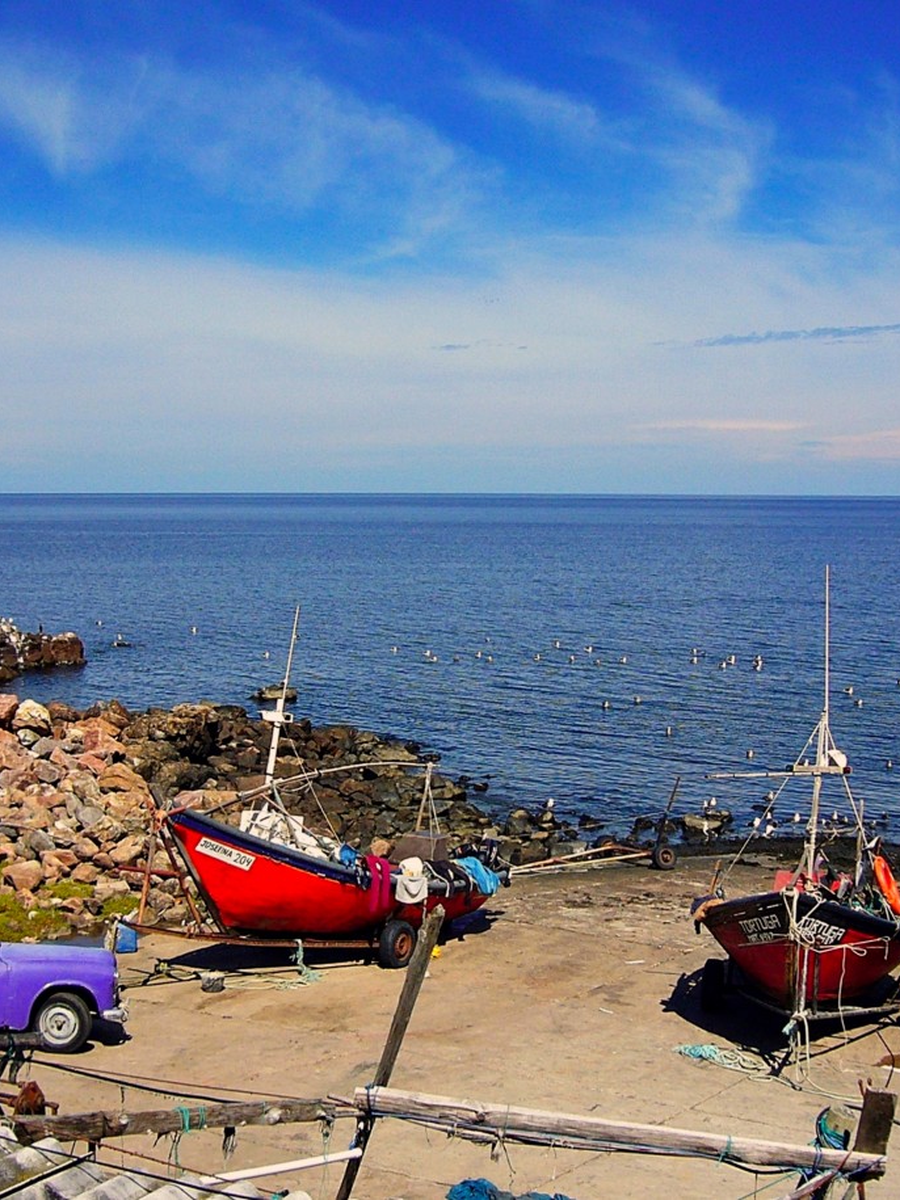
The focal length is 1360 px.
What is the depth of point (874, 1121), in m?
8.38
